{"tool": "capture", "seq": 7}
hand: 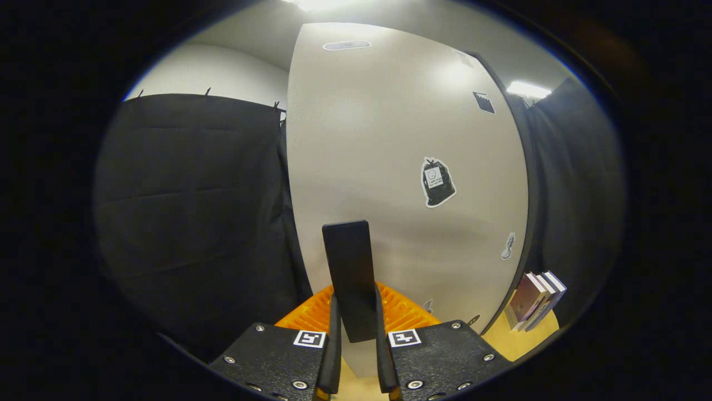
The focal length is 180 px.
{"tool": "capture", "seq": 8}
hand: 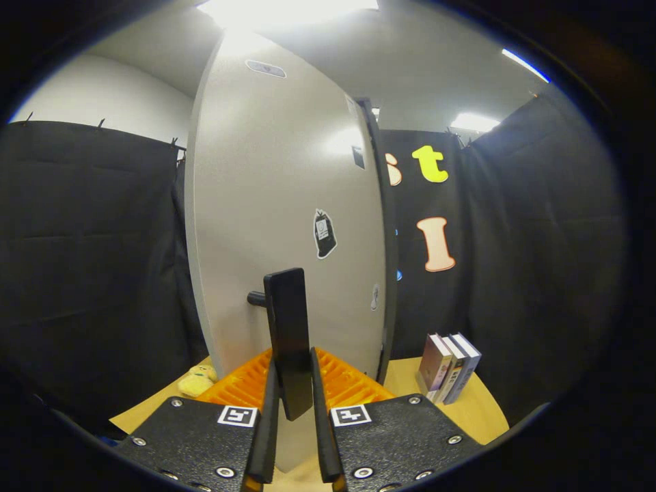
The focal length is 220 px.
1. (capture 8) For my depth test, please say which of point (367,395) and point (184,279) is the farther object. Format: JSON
{"estimate": "point (184,279)"}
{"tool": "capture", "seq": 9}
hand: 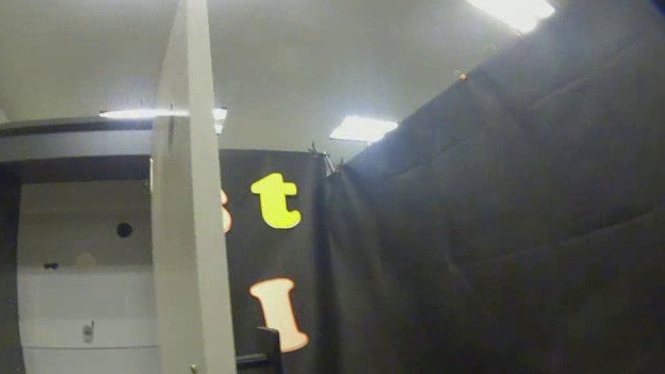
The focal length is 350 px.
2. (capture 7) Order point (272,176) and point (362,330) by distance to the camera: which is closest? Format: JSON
{"estimate": "point (362,330)"}
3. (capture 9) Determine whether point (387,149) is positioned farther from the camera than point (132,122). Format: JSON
{"estimate": true}
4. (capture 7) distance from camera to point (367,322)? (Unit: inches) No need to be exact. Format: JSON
{"estimate_in": 5}
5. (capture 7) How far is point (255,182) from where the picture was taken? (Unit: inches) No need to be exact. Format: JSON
{"estimate_in": 40}
